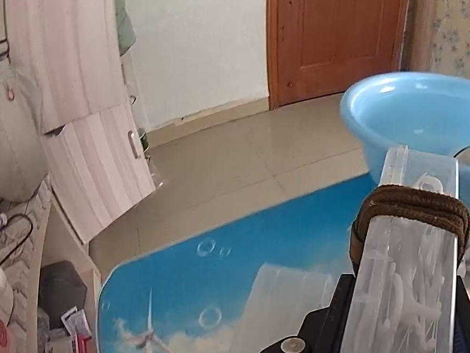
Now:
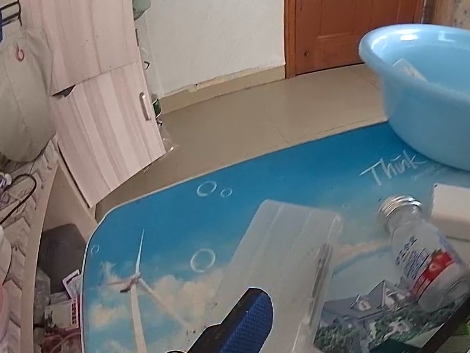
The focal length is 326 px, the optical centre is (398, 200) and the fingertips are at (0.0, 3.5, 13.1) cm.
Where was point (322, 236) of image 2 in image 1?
[316, 298]
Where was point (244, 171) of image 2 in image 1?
[240, 231]
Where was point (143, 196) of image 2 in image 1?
[147, 254]
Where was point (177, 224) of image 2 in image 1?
[183, 283]
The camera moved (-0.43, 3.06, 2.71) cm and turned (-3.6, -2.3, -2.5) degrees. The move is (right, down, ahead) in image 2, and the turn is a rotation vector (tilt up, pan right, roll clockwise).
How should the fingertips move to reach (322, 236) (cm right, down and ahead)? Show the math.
Match in image 1: (316, 298)
Lens distortion: too large to triangulate
Depth by eye ≈ 22.0 cm
Right of the camera = (x - centre x) × depth / focal length = (322 - 398) × 22.0 / 326 = -5.1 cm
Down from the camera = (y - centre y) × depth / focal length = (236 - 200) × 22.0 / 326 = 2.4 cm
From the fingertips = (right, down, depth) - fingertips = (-5.1, 2.4, 22.0) - (0.0, 3.5, 13.1) = (-5.1, -1.1, 8.9) cm
Between the fingers? no
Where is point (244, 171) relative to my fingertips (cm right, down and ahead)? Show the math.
Match in image 1: (240, 231)
Lens distortion: too large to triangulate
Depth by eye ≈ 27.9 cm
Right of the camera ≈ -14.3 cm
Down from the camera ≈ -2.7 cm
From the fingertips = (right, down, depth) - fingertips = (-14.3, -2.7, 27.9) - (0.0, 3.5, 13.1) = (-14.3, -6.2, 14.8) cm
Between the fingers? no
